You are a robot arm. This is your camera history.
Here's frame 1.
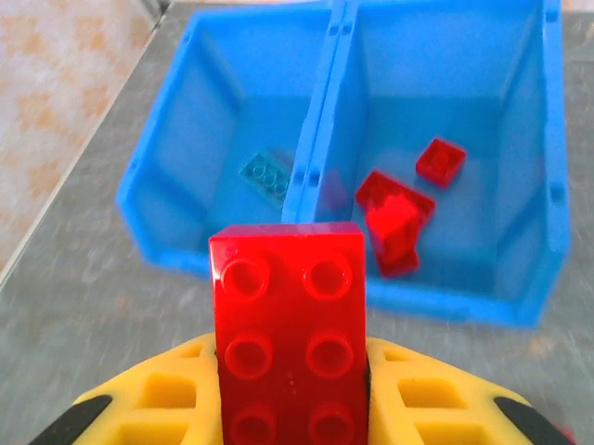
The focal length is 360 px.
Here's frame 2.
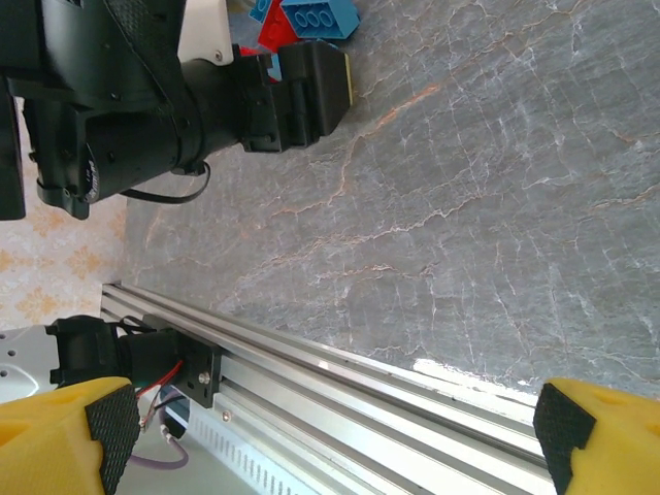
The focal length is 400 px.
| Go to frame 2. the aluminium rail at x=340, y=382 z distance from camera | 31.9 cm |
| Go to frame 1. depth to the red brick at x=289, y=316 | 7.3 cm |
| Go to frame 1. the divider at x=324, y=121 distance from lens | 25.8 cm |
